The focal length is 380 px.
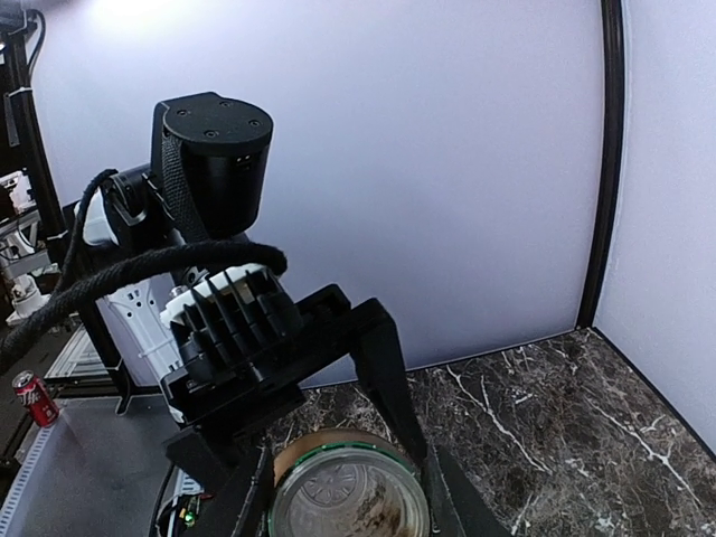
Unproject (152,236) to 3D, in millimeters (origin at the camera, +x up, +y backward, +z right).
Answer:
(21, -229, -128)

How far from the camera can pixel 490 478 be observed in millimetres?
464

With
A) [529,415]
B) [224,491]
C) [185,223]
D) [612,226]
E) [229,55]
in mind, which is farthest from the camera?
[612,226]

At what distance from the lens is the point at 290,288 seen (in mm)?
637

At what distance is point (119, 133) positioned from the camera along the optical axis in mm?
489

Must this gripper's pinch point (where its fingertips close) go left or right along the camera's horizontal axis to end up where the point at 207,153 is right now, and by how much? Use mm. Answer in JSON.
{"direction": "left", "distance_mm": 62}

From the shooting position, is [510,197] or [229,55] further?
[510,197]

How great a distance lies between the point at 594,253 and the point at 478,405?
409 mm

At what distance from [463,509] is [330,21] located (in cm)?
57.3

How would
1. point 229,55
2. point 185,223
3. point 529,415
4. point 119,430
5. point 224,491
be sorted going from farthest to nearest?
1. point 119,430
2. point 529,415
3. point 229,55
4. point 185,223
5. point 224,491

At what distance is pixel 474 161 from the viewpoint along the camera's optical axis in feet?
1.929

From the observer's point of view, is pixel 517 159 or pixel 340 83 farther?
pixel 517 159

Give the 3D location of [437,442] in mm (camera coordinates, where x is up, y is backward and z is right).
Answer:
(-265, -537, 139)

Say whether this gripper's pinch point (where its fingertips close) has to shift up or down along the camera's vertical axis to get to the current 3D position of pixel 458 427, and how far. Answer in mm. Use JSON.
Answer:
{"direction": "down", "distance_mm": 200}

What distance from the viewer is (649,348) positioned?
56.8 cm

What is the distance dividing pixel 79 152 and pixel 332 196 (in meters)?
0.420

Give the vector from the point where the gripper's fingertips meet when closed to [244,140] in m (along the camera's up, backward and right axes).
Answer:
(0.110, -0.068, -0.047)

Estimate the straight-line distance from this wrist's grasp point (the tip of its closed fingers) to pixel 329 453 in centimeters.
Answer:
0.6

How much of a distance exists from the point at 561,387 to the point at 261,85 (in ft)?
2.294

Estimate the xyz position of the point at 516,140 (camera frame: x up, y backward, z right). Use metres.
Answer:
(0.218, -0.580, 0.285)

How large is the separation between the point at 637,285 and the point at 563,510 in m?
0.453

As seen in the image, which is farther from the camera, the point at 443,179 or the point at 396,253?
the point at 396,253

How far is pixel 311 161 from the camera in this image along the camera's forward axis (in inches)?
21.88

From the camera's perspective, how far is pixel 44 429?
579 mm

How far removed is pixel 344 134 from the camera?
0.545 m

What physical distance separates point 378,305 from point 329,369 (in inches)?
22.27

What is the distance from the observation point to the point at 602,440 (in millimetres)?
471
